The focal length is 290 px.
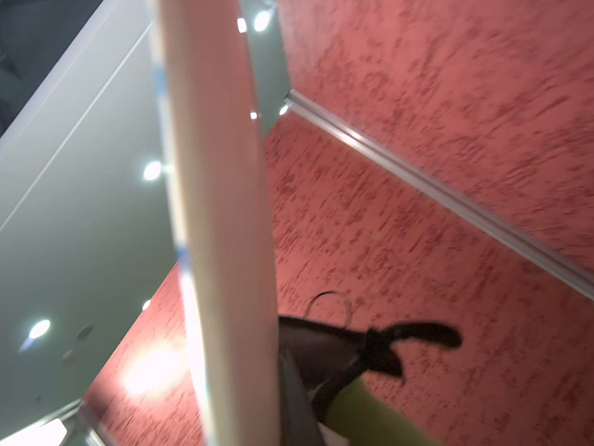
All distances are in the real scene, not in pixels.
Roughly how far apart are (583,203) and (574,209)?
32mm

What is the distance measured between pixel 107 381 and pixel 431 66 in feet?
3.423

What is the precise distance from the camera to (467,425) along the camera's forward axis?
2.363 ft

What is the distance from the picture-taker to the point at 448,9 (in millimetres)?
373

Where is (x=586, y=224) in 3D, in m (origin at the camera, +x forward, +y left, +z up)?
(0.590, -0.517, 0.000)

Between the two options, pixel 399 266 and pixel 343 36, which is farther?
pixel 399 266

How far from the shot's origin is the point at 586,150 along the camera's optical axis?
45.1 cm

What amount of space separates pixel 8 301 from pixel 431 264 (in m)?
2.361

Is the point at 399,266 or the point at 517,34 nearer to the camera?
the point at 517,34

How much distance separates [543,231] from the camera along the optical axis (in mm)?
699

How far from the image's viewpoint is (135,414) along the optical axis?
30.43 inches

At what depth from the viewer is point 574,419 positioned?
709 millimetres

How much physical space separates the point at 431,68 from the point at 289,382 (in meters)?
0.518

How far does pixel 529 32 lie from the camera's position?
1.146ft

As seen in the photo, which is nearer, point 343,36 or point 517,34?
point 517,34

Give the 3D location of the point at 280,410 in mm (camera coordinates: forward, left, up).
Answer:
(74, 5, -43)

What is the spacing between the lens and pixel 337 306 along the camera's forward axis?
775mm

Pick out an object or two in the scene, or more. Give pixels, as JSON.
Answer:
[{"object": "plate", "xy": [218, 222]}]
